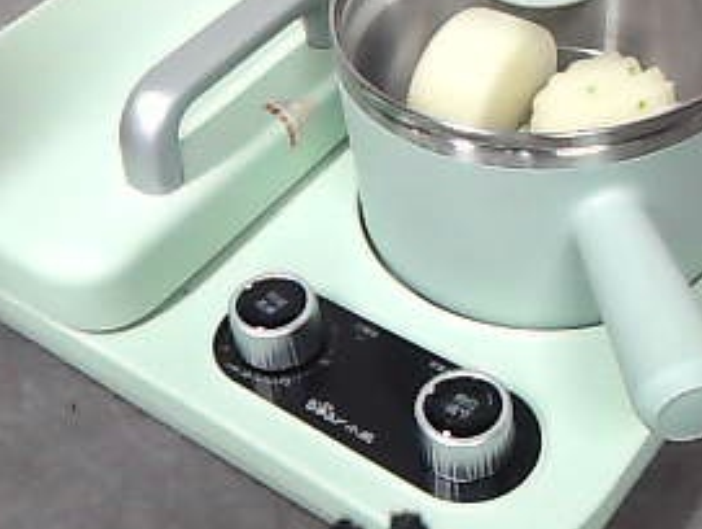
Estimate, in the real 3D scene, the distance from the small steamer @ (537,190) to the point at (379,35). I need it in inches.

around 3.9 inches

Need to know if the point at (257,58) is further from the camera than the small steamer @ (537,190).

yes

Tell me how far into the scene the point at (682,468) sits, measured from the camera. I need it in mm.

around 445 millimeters

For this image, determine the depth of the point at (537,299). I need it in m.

around 0.418 meters

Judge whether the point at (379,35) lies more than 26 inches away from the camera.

no

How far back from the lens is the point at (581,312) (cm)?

around 42.0 centimeters

